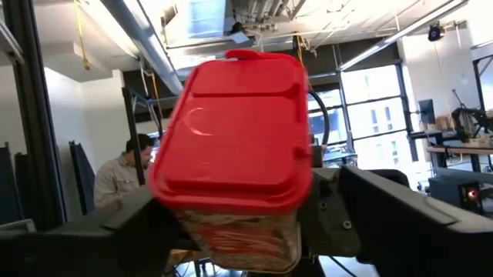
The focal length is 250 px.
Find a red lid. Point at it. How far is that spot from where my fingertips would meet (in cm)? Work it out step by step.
Where the fingertips would meet: at (269, 180), depth: about 10.9 cm
Red lid: at (232, 166), depth: about 7.2 cm
Ahead = object depth - fingertip depth = 7.2 - 10.9 = -3.7 cm
Right of the fingertips: about -1.4 cm
Down from the fingertips: about -1.0 cm
Straight-line distance = sqrt(ahead^2 + right^2 + down^2) = sqrt((-3.7)^2 + (-1.4)^2 + (-1.0)^2) = 4.1 cm
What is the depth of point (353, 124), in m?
4.560
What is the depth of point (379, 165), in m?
4.476
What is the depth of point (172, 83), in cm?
389.2
